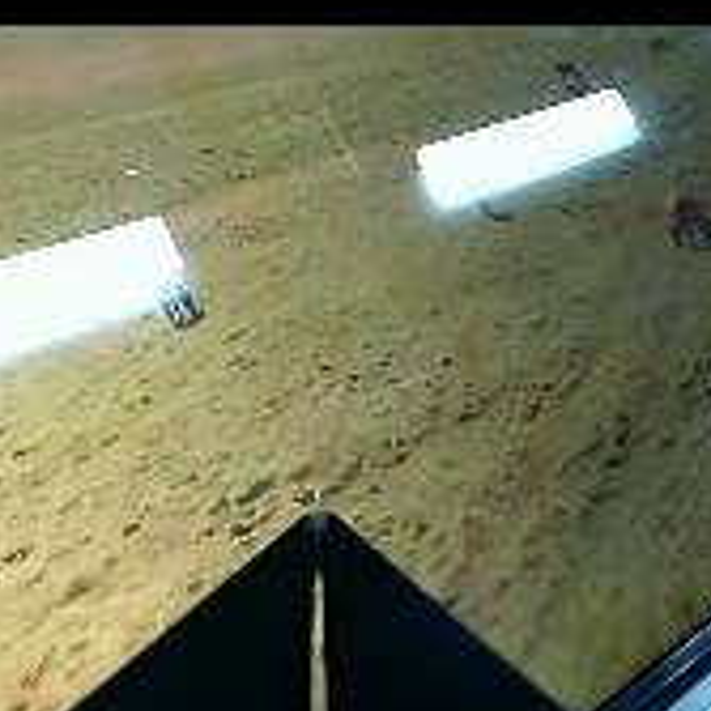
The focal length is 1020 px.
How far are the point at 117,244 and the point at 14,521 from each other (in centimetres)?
16.7

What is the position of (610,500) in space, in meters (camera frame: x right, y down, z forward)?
(0.168, 0.095, 0.681)

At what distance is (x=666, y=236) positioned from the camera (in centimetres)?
79.9

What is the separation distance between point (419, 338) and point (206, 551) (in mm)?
203

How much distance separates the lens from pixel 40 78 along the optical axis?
1.924 ft

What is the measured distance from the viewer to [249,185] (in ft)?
2.063

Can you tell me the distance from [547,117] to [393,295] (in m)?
0.225

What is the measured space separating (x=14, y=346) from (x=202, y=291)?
11.4 cm

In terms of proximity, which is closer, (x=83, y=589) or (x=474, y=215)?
(x=83, y=589)

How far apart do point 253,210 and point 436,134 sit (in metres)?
0.165

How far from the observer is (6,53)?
582 millimetres

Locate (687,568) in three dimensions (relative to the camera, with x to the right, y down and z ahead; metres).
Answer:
(0.221, 0.142, 0.691)

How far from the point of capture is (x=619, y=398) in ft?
2.350

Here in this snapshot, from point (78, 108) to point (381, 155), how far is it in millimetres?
202

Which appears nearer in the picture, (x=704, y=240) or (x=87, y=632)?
(x=87, y=632)

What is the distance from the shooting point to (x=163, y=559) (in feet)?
1.705

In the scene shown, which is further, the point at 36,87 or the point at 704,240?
the point at 704,240

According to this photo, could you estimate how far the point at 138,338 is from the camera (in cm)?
55.5

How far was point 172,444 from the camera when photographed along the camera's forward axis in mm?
545

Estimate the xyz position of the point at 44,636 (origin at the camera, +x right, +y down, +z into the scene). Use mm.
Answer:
(-149, 135, 477)

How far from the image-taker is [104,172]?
0.583 m
